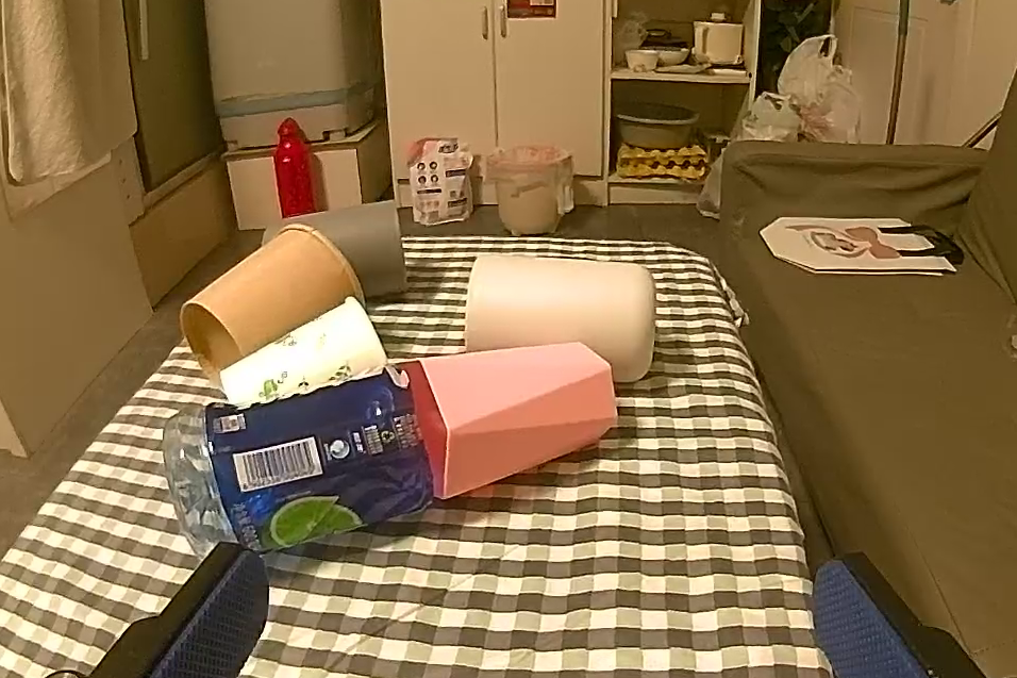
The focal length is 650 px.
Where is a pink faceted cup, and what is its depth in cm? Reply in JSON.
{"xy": [523, 414], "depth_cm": 28.2}
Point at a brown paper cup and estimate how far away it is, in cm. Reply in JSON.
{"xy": [273, 308], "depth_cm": 34.2}
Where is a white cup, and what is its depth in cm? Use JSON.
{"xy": [561, 313], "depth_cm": 34.5}
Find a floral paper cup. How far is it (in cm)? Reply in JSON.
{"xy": [305, 361], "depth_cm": 30.1}
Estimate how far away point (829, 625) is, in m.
0.099
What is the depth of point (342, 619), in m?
0.241
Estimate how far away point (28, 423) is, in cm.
103.2
